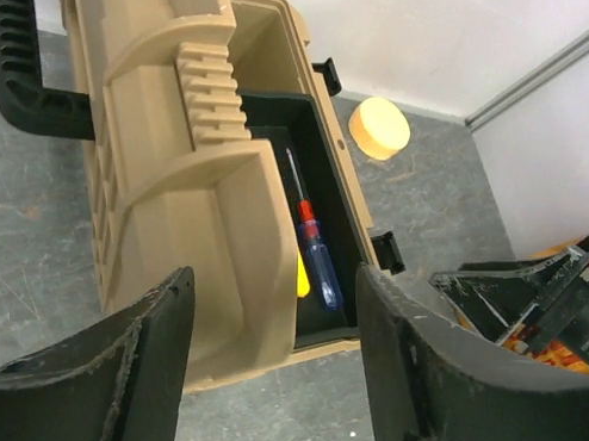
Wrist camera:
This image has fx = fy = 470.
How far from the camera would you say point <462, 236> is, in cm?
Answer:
87.0 cm.
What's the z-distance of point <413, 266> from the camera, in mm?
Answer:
774 mm.
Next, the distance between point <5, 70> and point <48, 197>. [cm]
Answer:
31.2 cm.
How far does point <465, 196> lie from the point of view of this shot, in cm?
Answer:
92.6 cm.
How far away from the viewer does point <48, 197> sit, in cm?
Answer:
52.5 cm.
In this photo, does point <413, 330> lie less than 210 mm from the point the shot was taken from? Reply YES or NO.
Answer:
YES.
